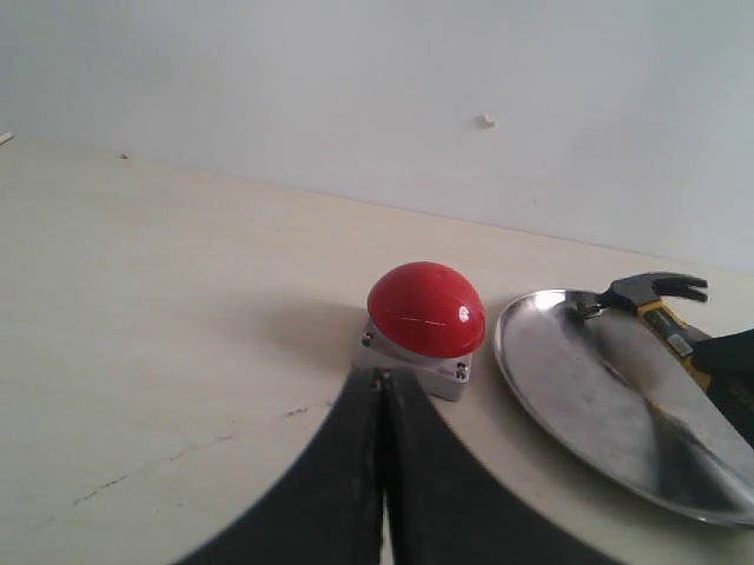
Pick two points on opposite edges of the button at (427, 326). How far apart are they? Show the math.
True span ~ 7.8 cm
Edge pixels: (366, 305), (480, 345)
Span in pixels = sqrt((480 - 366)**2 + (345 - 305)**2) = 121 px
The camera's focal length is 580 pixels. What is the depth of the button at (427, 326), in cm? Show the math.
Depth = focal length * true span / span in pixels = 580 * 7.8 / 121 = 37.4 cm
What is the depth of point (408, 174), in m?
0.663
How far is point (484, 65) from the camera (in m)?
0.590
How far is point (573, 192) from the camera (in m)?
0.674
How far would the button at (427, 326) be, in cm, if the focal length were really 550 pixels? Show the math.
Depth = focal length * true span / span in pixels = 550 * 7.8 / 121 = 35.5 cm
